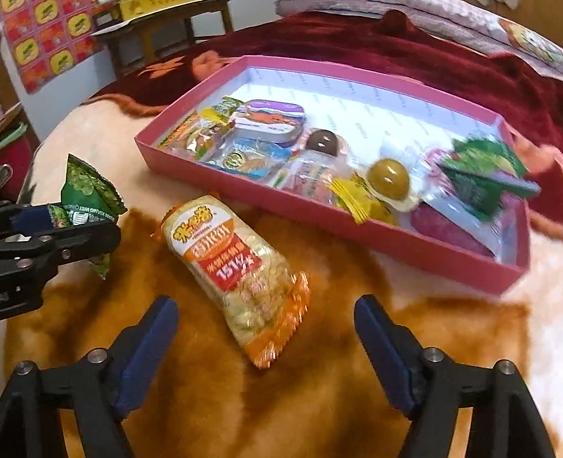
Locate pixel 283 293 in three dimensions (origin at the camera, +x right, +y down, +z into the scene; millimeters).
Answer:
(1, 31, 133)

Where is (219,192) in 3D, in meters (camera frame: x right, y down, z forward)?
(-0.041, -0.024, 0.184)

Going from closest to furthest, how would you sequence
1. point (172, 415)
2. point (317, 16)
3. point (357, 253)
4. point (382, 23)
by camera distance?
point (172, 415) < point (357, 253) < point (382, 23) < point (317, 16)

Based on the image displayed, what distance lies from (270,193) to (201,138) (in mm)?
83

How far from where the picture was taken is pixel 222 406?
11.3 cm

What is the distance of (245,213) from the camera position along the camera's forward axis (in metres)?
0.18

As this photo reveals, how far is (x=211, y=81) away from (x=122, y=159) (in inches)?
4.61

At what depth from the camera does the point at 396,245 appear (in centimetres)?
13.6

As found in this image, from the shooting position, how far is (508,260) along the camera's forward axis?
0.430 feet

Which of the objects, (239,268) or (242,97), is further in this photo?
(242,97)

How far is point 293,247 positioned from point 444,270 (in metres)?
0.09

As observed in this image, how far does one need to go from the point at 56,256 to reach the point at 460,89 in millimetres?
493

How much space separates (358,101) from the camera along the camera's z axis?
25.1 centimetres

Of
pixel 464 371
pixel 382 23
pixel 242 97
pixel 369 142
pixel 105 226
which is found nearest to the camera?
pixel 464 371

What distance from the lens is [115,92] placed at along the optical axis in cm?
35.9

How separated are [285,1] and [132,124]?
99.0 centimetres

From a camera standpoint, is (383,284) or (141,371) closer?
(141,371)

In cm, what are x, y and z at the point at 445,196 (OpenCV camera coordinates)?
(9.2, -1.8, 13.7)

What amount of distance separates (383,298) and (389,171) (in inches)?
2.74

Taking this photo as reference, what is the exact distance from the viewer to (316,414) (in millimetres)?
109

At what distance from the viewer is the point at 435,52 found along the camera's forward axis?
442 mm

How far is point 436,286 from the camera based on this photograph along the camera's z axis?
5.52 inches
